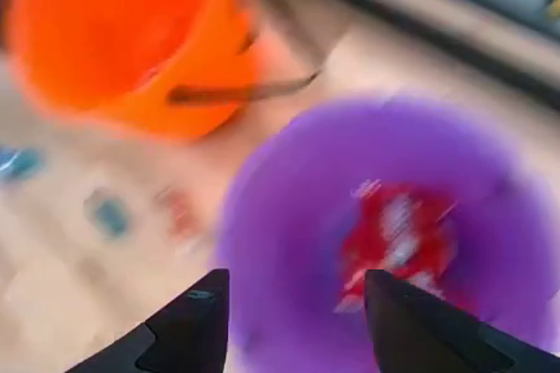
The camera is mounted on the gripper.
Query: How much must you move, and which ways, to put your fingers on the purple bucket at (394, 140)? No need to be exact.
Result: right by 3 inches / up by 0 inches / forward by 6 inches
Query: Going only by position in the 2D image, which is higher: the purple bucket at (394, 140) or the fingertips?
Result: the purple bucket at (394, 140)
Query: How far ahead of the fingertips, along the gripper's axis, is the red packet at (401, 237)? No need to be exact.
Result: 7 inches
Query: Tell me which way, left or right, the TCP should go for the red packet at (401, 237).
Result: right
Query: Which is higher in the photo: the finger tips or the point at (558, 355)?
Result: the finger tips
